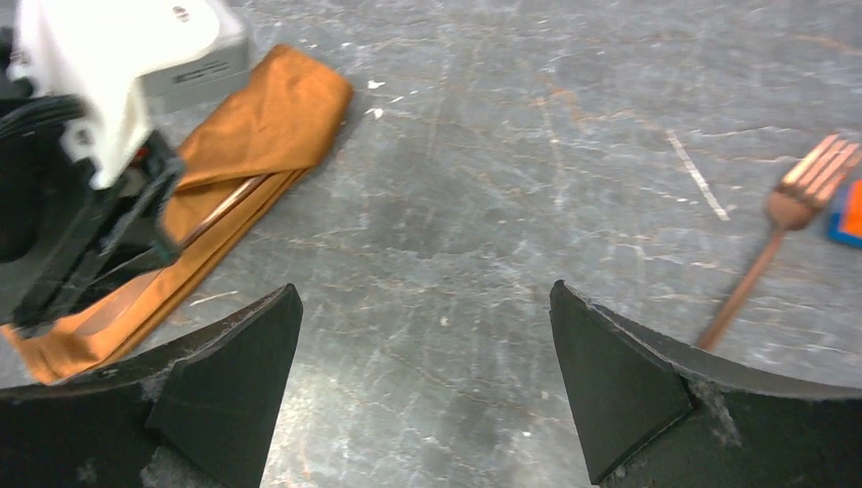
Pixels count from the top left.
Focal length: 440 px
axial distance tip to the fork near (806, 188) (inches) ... 4.5
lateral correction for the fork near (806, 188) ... right
